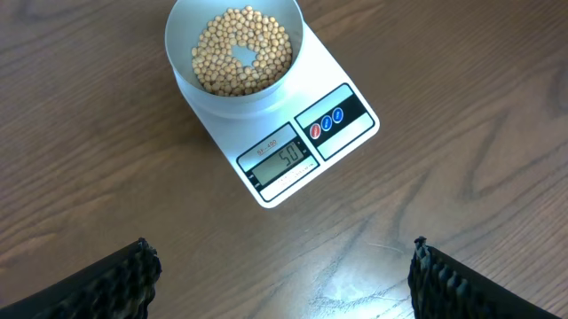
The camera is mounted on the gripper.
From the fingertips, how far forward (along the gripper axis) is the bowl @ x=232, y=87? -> It's 19.9 centimetres.
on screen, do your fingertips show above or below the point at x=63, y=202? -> In the photo, the fingertips are below the point at x=63, y=202.
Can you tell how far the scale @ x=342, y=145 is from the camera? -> Looks like 29.9 centimetres.
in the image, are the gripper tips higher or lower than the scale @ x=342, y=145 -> The gripper tips are lower in the image.
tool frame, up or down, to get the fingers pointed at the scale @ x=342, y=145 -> It's down in the gripper's frame.
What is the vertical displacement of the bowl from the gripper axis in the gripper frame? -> Looks like 1.5 centimetres up.
